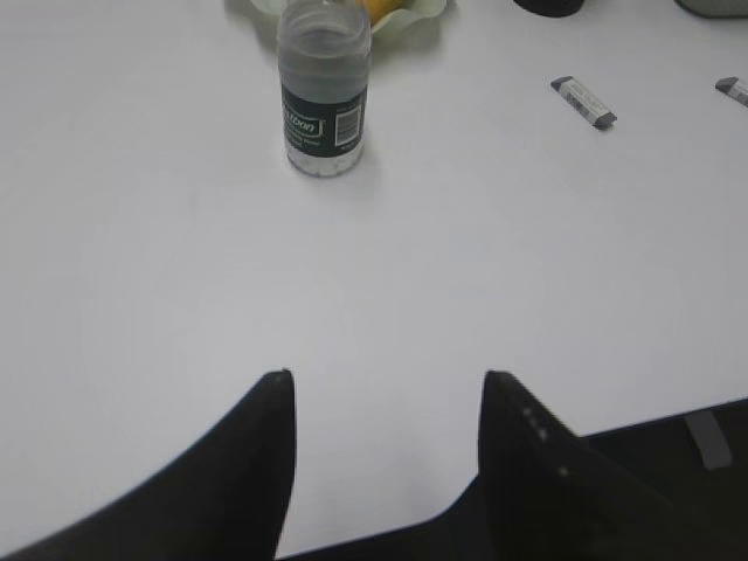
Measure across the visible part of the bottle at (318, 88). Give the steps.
Real size ≈ 5.2 cm
Edge pixels: (282, 88), (366, 88)
Apparent size = 366 − 282 = 84 px
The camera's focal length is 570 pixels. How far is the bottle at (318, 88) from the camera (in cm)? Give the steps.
Depth = focal length × real size ÷ apparent size = 570 × 5.2 ÷ 84 = 35.3 cm
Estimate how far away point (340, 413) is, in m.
0.34
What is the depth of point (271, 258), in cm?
38.7
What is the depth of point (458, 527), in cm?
31.3
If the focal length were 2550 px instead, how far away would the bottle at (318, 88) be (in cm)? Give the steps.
Depth = focal length × real size ÷ apparent size = 2550 × 5.2 ÷ 84 = 157.9 cm
